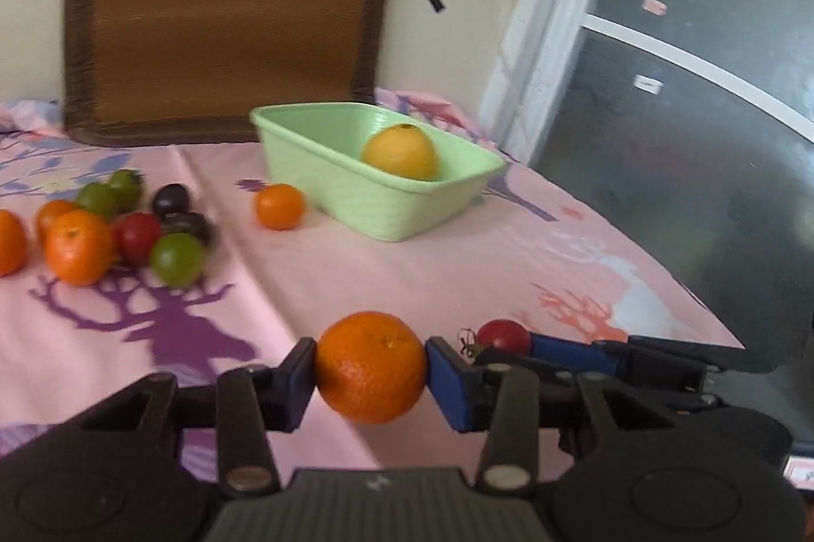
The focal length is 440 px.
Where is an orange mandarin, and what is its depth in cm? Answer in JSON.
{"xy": [370, 367], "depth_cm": 12.7}
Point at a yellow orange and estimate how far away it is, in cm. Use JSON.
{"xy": [400, 150], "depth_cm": 34.7}
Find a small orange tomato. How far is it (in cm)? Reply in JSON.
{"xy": [280, 206], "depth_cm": 27.6}
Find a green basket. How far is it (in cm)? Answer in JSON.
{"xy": [402, 200], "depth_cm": 27.5}
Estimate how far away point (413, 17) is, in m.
0.564
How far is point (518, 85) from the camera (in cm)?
68.5
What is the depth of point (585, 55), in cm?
57.2
